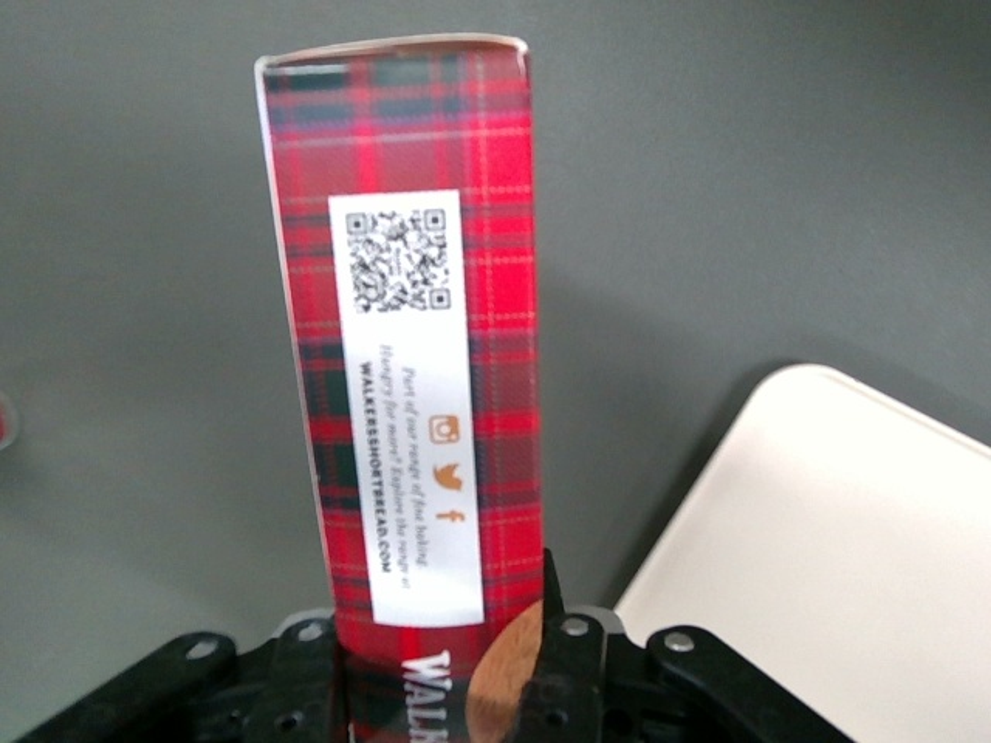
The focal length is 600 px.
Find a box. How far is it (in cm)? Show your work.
Location: (409, 333)
Endpoints: (303, 401), (537, 378)
Size in pixels = √((537 − 303)² + (401 − 378)²) = 235 px
Real size ≈ 3.7 cm
Distance from the camera = focal length × real size / size in pixels = 600 × 3.7 / 235 = 9.4 cm
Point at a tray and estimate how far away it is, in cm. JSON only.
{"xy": [835, 540], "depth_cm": 36.0}
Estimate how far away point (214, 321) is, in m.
0.364
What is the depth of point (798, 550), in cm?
36.3
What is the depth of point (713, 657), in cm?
10.3
